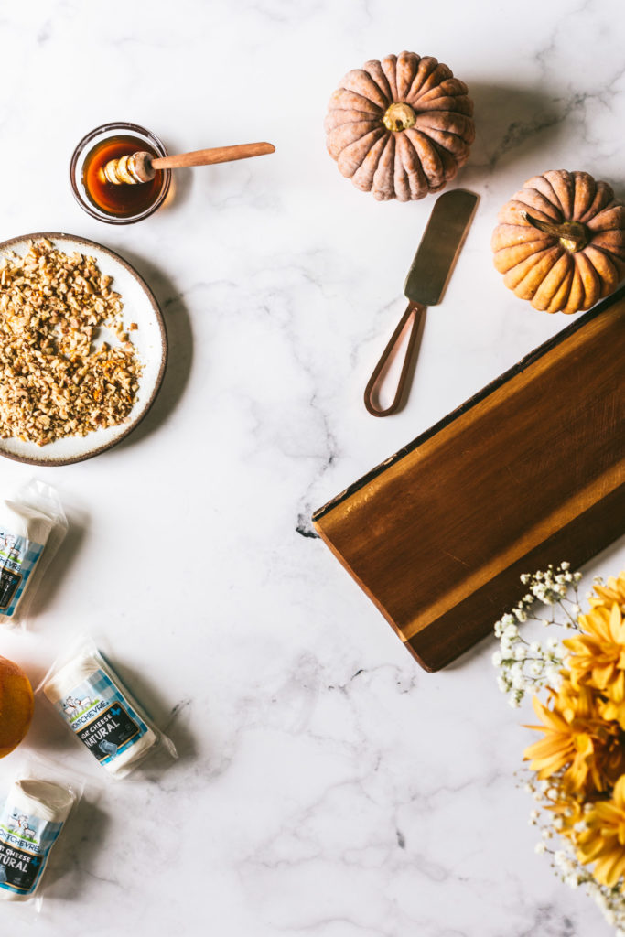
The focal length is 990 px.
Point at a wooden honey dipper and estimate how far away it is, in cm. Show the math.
Position in the image: (151, 164)
Endpoints: (102, 171), (274, 147)
Size in pixels = √((274 - 102)² + (171 - 147)²) = 174 px
Real size ≈ 14.4 cm
Depth = focal length × real size / size in pixels = 990 × 14.4 / 174 = 81.9 cm
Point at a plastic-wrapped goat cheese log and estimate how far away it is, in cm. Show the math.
Position in the image: (102, 710)
Endpoints: (63, 662), (142, 761)
Size in pixels = √((142 - 63)² + (761 - 662)²) = 127 px
Real size ≈ 10.8 cm
Depth = focal length × real size / size in pixels = 990 × 10.8 / 127 = 84.2 cm
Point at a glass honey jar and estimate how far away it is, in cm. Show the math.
Position in the image: (105, 190)
Endpoints: (103, 123), (129, 223)
Size in pixels = √((129 - 103)² + (223 - 123)²) = 103 px
Real size ≈ 8.8 cm
Depth = focal length × real size / size in pixels = 990 × 8.8 / 103 = 84.6 cm
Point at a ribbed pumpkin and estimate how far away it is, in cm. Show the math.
Position in the image: (400, 125)
Endpoints: (337, 159), (466, 91)
Size in pixels = √((466 - 337)² + (159 - 91)²) = 146 px
Real size ≈ 11.7 cm
Depth = focal length × real size / size in pixels = 990 × 11.7 / 146 = 79.3 cm
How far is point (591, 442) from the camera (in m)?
0.835
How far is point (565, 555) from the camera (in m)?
0.836
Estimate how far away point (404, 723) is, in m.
0.877
